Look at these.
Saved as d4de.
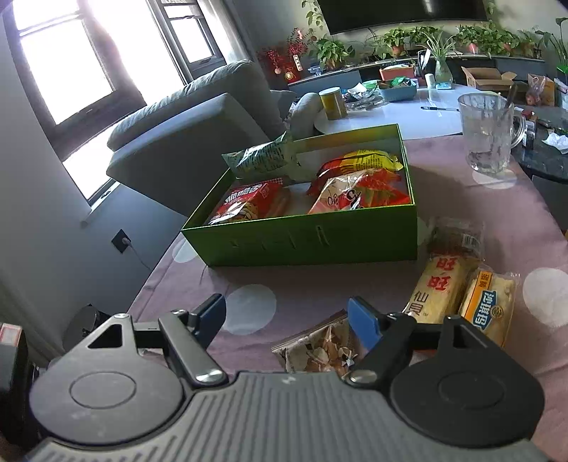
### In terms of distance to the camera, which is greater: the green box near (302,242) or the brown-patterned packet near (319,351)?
The green box, I'd say.

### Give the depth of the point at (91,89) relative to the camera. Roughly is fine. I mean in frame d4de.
The camera is 93 cm from the point at (91,89).

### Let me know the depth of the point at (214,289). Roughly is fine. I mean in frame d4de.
The depth is 31 cm.

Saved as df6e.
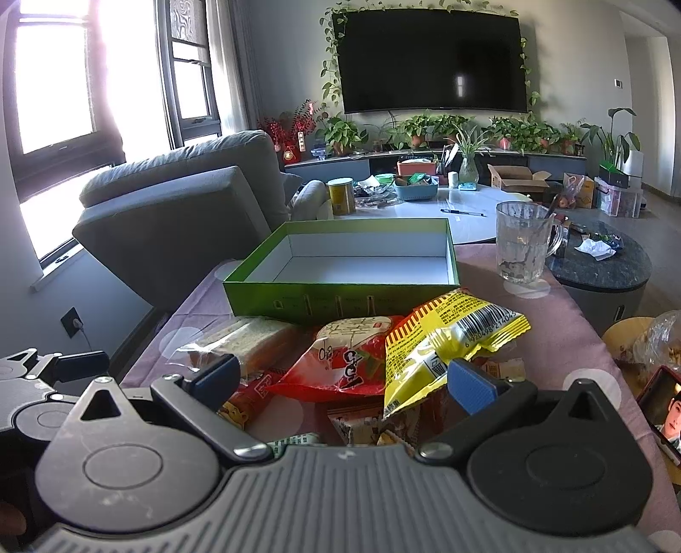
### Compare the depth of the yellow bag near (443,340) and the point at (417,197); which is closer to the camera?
Pretty sure it's the yellow bag near (443,340).

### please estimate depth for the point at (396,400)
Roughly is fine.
Approximately 16 cm.

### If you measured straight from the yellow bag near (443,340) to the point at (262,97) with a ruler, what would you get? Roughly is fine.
About 267 cm, straight-line.

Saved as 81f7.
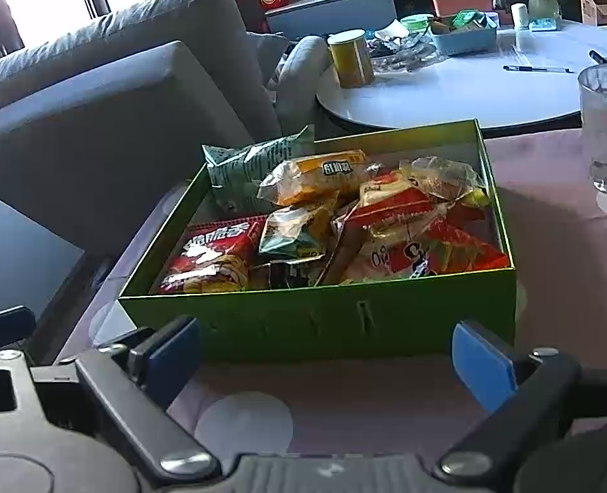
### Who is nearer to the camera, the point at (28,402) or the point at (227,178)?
The point at (28,402) is in front.

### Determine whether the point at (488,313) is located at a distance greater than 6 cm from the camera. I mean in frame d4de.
yep

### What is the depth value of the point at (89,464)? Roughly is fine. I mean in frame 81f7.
Depth: 6 cm.

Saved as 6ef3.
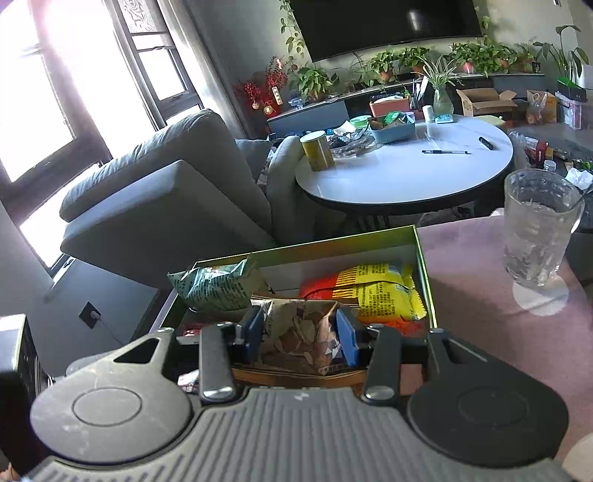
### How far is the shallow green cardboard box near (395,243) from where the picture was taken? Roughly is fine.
The camera is 27 cm from the shallow green cardboard box near (395,243).

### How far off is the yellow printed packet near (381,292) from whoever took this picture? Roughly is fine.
Around 23 cm.

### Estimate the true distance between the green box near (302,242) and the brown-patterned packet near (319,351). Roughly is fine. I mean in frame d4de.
Roughly 11 cm.

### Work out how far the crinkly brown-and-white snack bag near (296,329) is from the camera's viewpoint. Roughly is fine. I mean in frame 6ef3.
Approximately 13 cm.

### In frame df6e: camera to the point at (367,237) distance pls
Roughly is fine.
Roughly 51 cm from the viewpoint.

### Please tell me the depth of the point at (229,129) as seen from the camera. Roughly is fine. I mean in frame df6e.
Somewhere near 203 cm.

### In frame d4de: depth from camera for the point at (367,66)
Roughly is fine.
Roughly 181 cm from the viewpoint.

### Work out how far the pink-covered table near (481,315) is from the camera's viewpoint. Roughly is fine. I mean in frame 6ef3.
Depth: 22 cm.

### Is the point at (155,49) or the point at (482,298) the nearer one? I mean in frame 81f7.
The nearer one is the point at (482,298).

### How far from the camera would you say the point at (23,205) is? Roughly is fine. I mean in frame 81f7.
About 83 cm from the camera.

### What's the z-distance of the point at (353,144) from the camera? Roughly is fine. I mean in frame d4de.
Approximately 37 cm.

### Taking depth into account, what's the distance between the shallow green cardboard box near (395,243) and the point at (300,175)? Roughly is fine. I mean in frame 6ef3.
About 66 cm, straight-line.

